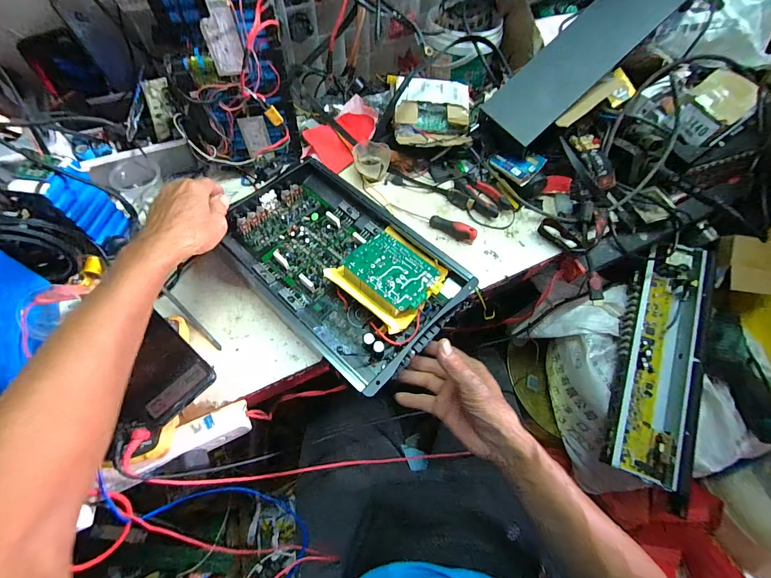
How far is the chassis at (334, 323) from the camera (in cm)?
49.6
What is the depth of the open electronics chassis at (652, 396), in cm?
59.7
